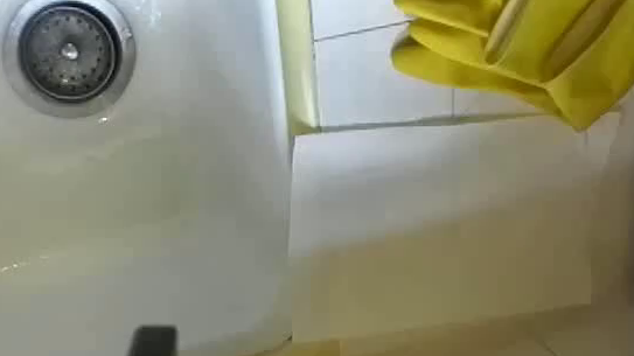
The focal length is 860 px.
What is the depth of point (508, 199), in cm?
70.9
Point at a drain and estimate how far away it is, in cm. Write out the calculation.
Position in the image: (67, 48)
Edges: (4, 53), (133, 53)
Apparent span = 133 - 4 = 129 px
Real span ≈ 11.0 cm
Distance from the camera = focal length · real span / apparent span = 860 · 11.0 / 129 = 73.3 cm
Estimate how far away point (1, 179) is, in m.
0.773
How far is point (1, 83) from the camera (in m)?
0.733
